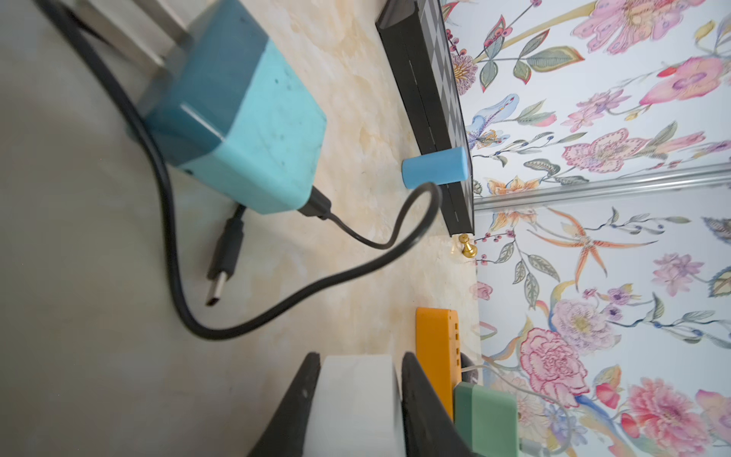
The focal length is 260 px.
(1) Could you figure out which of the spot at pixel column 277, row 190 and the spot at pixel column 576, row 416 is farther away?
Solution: The spot at pixel column 576, row 416.
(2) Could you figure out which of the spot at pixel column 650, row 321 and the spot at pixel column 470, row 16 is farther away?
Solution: The spot at pixel column 650, row 321.
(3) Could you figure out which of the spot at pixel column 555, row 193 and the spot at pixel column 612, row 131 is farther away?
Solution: The spot at pixel column 555, row 193.
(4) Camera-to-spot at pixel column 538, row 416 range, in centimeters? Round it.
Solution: Approx. 61 centimeters.
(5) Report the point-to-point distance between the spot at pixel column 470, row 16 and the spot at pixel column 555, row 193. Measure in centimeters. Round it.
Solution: Approx. 58 centimeters.
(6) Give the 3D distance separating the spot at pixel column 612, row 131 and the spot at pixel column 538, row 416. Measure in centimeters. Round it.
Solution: Approx. 62 centimeters.
